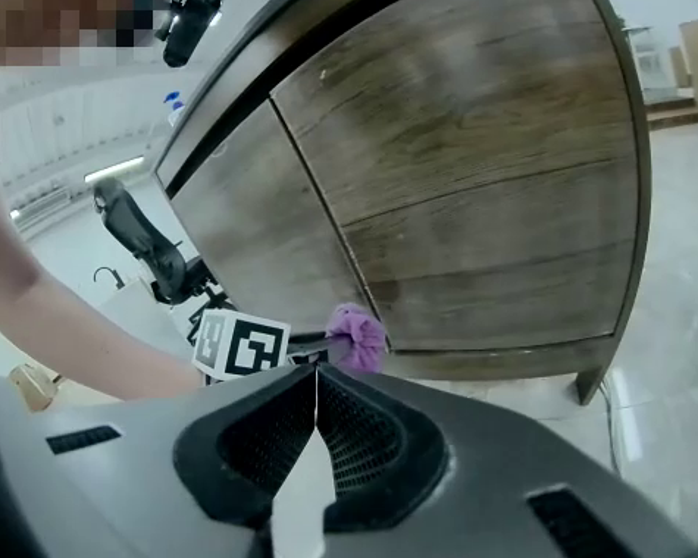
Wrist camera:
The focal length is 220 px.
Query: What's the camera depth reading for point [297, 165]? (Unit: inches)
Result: 10.2 in
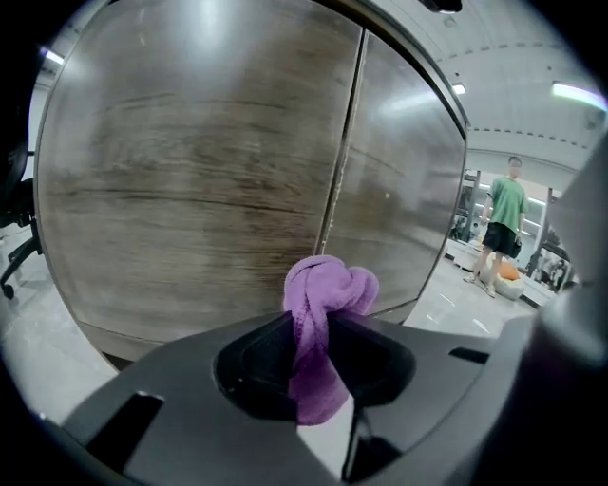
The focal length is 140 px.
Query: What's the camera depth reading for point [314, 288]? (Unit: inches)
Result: 3.8 in
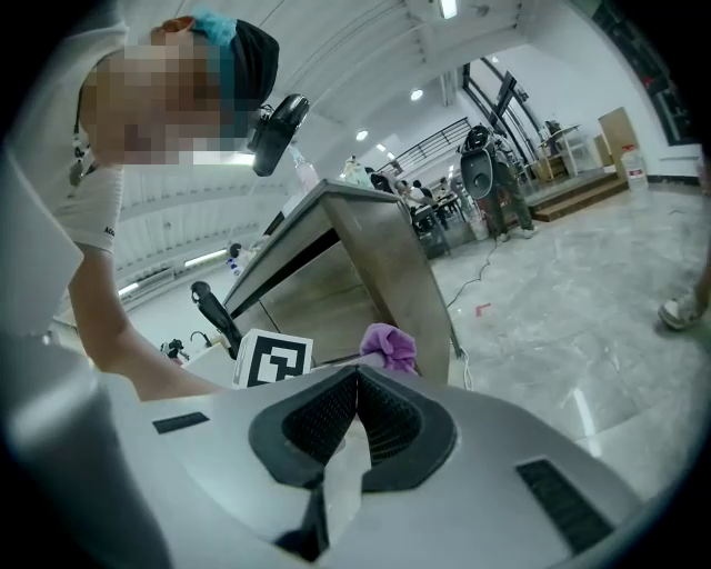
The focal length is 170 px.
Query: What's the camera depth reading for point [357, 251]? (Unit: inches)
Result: 9.8 in
